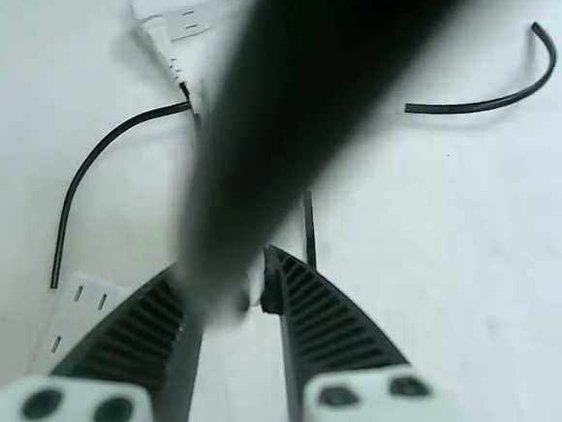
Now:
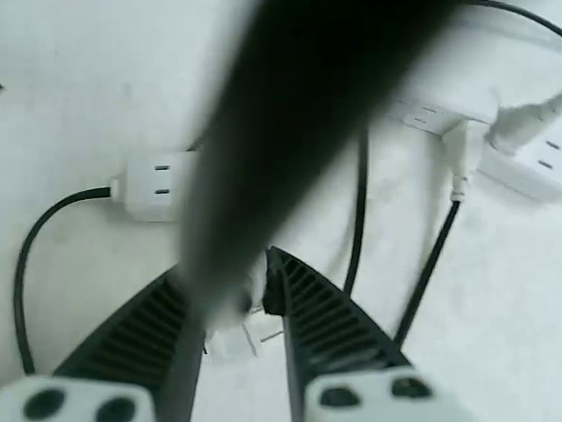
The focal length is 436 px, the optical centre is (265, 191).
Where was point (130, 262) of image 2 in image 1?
[17, 345]
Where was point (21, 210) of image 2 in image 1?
out of view
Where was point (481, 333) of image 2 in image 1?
[371, 275]
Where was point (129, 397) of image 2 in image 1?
on the gripper
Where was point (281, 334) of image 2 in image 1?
hidden
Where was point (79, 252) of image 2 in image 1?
out of view
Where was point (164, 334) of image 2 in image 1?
on the gripper
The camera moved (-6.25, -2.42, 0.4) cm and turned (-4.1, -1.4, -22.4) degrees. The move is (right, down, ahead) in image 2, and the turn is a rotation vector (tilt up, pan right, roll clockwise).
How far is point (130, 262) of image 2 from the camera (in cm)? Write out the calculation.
In image 1: (17, 345)
Lens distortion: small
With the camera's turn undone = (17, 345) rotated by (4.1, 1.4, 22.4) degrees = (1, 210)
Disparity in x = 1 - 130 = -129 px
Pixels from centre = 1 - 265 = -264 px
Depth = (focal length * move right - pixels from centre * move ahead) / disparity = (436 * (-6.25) - (-264) * 0.4) / (-129) = (-2725 - (-105.6)) / (-129) = -2619.4 / (-129) = 20.3 cm
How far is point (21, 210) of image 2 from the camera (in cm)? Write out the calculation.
In image 1: out of view, so can't triangulate
Estimated depth ~ 20.8 cm
